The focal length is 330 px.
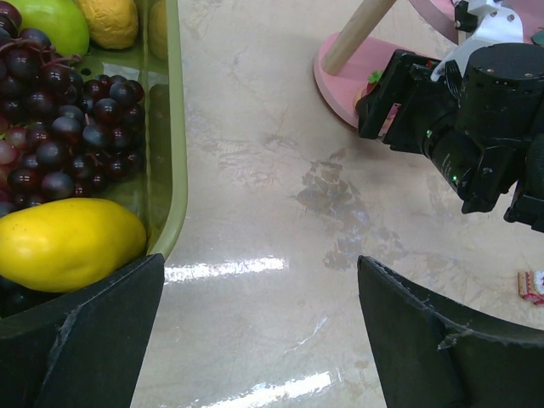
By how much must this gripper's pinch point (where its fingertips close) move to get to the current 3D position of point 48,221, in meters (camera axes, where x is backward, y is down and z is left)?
(-0.050, -0.016, 0.130)

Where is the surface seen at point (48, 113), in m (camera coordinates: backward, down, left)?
(-0.258, -0.073, 0.181)

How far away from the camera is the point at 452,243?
48.5 centimetres

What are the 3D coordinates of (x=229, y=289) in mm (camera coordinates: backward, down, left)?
(-340, 85, 49)

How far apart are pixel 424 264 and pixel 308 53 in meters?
0.354

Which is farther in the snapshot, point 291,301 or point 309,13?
point 309,13

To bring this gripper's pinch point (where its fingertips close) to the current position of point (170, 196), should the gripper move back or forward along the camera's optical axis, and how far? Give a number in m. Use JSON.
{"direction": "forward", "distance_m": 0.037}

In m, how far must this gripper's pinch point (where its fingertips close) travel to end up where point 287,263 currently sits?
0.231

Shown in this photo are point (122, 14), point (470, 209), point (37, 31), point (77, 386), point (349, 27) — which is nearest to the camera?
point (77, 386)

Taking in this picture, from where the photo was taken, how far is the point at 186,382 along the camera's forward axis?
297 mm

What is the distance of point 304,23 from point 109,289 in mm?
541

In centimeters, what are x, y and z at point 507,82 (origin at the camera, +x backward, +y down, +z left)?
(-21.4, -8.2, -15.0)

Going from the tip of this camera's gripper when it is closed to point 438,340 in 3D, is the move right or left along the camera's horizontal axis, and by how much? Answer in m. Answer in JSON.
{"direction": "right", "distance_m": 0.045}

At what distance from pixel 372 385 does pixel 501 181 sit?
0.823ft

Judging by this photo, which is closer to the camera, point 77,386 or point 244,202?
point 77,386

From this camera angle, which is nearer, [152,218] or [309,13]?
[152,218]

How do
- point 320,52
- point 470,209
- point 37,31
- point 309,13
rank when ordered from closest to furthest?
point 37,31, point 470,209, point 320,52, point 309,13

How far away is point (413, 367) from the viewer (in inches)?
3.44

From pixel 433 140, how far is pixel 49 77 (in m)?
0.326

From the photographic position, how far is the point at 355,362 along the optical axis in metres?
0.365

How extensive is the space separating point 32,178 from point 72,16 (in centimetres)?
15.7

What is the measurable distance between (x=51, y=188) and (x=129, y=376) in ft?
0.599

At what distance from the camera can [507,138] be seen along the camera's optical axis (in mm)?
241

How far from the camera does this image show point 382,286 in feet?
0.370

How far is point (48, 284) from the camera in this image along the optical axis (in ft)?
0.647

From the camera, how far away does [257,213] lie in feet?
1.249

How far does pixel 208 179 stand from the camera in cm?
37.3
